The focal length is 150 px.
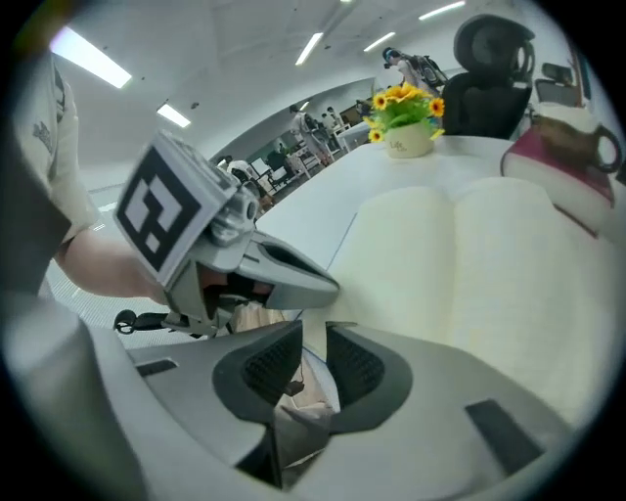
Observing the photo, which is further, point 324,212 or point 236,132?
point 236,132

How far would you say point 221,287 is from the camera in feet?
0.334

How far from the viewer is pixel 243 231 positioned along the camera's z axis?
106 millimetres

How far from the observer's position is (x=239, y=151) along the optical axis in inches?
139.61

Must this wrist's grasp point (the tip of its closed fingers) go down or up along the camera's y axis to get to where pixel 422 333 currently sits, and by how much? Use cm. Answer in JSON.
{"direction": "down", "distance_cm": 2.5}

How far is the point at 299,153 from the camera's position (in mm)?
3483

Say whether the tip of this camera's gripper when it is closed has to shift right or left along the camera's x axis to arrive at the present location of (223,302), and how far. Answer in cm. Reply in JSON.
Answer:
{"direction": "left", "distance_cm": 6.9}

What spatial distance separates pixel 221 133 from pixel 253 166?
58.88 inches

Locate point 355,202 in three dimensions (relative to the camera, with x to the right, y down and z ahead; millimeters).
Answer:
(83, -87, 278)

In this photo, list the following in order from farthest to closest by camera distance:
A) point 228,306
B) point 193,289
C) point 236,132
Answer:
point 236,132, point 228,306, point 193,289

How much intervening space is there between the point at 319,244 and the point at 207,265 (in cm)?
18.7

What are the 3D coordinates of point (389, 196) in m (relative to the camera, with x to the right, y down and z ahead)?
(0.128, -0.084, 0.224)

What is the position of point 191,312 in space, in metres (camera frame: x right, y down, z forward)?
(-0.089, 0.049, 0.082)

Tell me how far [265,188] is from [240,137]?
1.895m

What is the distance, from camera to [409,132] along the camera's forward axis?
9.55 inches

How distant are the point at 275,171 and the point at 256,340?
4.172m

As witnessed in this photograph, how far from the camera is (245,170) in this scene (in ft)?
9.494

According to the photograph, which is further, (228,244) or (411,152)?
(411,152)

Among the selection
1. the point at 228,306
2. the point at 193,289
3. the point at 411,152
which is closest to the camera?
the point at 193,289

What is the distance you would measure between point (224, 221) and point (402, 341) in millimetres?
131

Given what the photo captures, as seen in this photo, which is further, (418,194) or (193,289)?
(418,194)

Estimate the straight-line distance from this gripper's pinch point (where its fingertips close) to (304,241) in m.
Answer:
0.180

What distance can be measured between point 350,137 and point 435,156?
216.0cm

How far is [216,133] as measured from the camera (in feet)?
9.569

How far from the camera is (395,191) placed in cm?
22.4

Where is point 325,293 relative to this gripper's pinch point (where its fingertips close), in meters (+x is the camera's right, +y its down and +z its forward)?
(0.017, -0.011, 0.020)

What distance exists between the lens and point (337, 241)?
223mm
